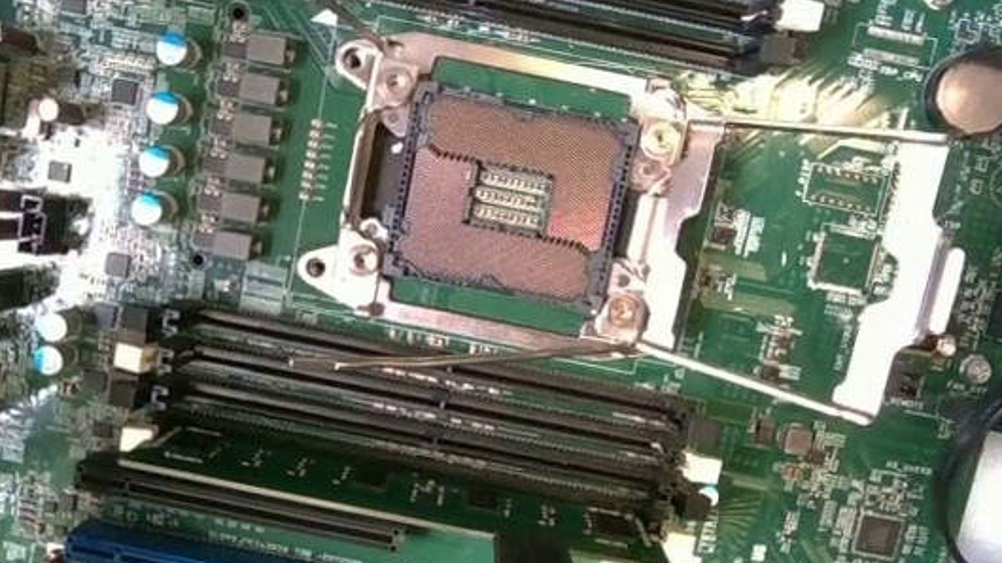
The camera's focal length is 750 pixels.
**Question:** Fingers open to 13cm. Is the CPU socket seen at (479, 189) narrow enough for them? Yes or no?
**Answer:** Yes

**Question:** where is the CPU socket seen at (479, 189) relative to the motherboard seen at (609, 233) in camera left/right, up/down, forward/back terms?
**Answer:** Left 3.5cm; up 1.2cm; forward 0.1cm

